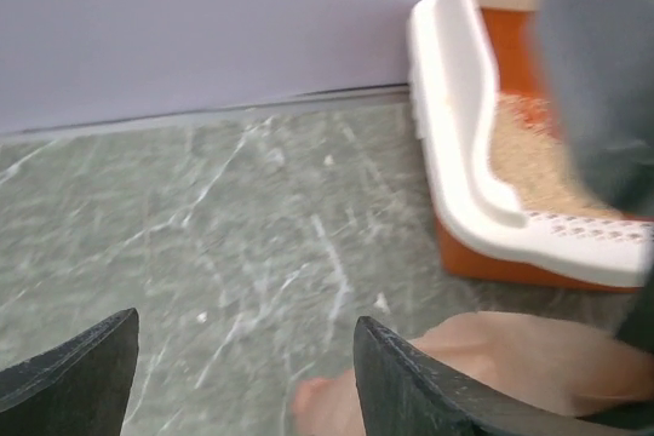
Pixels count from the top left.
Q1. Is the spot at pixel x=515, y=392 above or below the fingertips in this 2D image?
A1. The spot at pixel x=515, y=392 appears below the fingertips in the 2D image.

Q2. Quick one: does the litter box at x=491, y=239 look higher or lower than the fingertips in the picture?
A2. The litter box at x=491, y=239 is higher in the picture.

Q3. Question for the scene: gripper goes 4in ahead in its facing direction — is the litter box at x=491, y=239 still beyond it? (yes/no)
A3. Yes.

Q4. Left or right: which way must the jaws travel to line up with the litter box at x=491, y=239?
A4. I'm going with right.

